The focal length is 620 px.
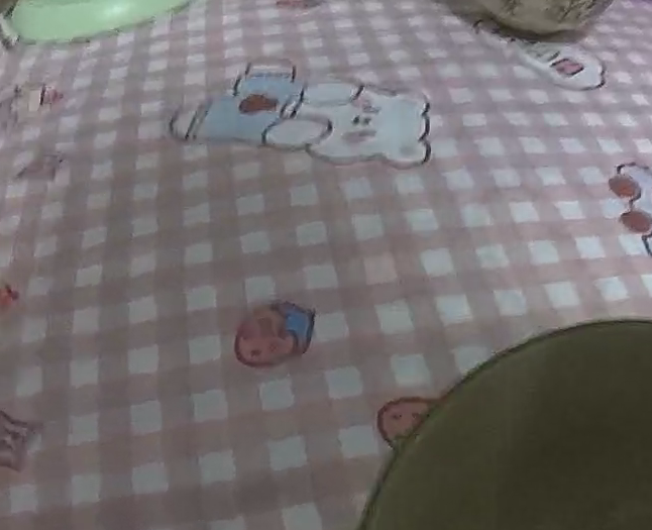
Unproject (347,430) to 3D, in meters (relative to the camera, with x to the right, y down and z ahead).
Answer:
(0.007, 0.056, 0.205)

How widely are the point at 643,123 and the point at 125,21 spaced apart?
1.132 feet

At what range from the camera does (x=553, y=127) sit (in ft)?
1.048

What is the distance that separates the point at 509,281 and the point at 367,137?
0.108m

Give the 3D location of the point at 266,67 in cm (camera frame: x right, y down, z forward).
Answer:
(-3.7, -11.8, 35.7)

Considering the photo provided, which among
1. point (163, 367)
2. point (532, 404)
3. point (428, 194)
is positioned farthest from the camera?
point (428, 194)

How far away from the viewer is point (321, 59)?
1.185 ft

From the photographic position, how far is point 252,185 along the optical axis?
286mm

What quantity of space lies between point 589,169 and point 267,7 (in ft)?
0.806

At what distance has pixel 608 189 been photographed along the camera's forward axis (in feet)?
0.941

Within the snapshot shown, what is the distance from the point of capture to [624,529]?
0.118 metres

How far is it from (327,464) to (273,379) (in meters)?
0.038

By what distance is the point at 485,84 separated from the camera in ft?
1.131

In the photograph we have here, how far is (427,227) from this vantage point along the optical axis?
10.49 inches

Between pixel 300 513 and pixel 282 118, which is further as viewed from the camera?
pixel 282 118

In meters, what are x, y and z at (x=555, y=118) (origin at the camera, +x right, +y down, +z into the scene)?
(0.124, -0.086, 0.325)

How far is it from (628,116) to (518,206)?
12.2 centimetres

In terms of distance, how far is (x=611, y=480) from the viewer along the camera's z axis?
11.7 centimetres

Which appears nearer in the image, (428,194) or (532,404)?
(532,404)

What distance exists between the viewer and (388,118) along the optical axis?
1.047 ft

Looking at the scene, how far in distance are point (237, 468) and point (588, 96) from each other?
29.3 centimetres

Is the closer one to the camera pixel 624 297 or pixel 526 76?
pixel 624 297

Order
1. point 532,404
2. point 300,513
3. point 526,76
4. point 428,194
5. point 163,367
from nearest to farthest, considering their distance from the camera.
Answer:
1. point 532,404
2. point 300,513
3. point 163,367
4. point 428,194
5. point 526,76
